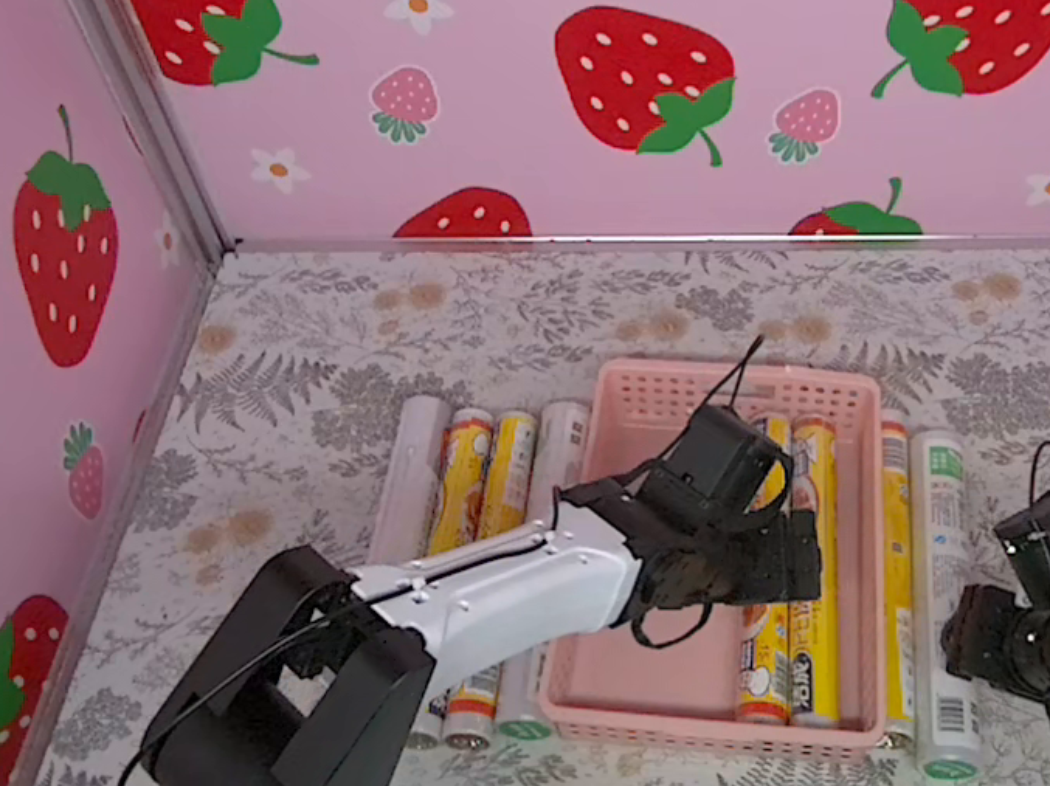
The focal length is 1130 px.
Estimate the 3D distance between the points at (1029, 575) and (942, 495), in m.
0.269
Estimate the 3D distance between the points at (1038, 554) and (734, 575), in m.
0.209
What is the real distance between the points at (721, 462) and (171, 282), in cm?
77.5
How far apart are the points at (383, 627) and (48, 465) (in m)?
0.640
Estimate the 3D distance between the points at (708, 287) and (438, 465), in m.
0.351
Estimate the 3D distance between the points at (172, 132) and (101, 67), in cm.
10.1
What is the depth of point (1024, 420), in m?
1.097
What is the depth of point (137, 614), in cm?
96.3
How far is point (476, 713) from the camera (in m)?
0.876
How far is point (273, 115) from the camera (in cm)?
111.8
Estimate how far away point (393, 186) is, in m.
1.209
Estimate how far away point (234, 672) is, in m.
0.493
